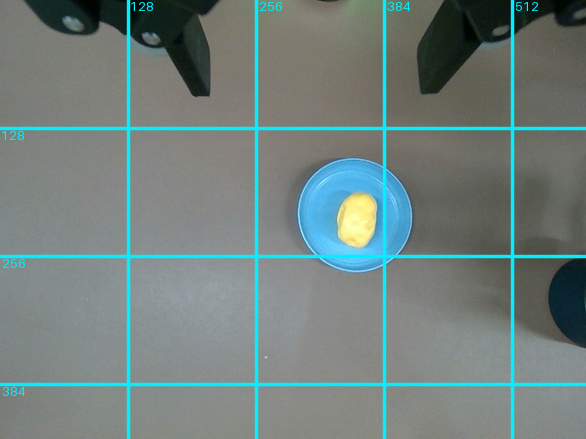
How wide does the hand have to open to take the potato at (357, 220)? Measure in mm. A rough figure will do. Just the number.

62

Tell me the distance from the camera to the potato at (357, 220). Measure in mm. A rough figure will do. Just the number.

571

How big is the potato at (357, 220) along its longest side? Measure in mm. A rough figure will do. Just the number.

92

